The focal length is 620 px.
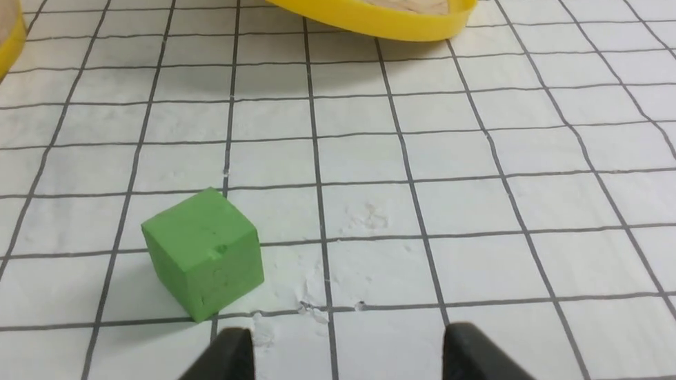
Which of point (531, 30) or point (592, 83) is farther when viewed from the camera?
point (531, 30)

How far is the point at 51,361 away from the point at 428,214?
0.575ft

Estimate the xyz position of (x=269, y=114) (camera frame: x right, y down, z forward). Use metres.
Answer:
(-0.040, -0.043, 0.361)

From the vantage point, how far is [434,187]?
0.315 meters

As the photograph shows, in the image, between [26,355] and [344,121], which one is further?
[344,121]

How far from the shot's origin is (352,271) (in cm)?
27.4

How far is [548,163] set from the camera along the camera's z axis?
1.079ft

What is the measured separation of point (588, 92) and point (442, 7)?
0.396 feet

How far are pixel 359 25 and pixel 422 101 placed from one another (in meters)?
0.057

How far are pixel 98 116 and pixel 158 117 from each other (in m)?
0.035

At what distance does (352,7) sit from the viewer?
0.352 meters

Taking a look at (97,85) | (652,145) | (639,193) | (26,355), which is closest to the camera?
(26,355)

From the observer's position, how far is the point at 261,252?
28.3cm

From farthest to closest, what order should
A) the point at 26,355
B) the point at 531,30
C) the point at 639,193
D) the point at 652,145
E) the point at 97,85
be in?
1. the point at 531,30
2. the point at 97,85
3. the point at 652,145
4. the point at 639,193
5. the point at 26,355

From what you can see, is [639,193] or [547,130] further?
[547,130]

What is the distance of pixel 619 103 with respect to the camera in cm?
36.9

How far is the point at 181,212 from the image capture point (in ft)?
0.825

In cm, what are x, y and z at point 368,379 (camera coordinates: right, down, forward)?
(1.2, 7.2, 23.6)

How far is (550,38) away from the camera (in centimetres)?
42.5

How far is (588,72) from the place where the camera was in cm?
39.3

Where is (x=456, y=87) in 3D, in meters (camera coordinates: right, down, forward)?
(0.072, -0.061, 0.381)

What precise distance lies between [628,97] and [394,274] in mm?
198

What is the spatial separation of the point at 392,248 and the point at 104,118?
7.39 inches
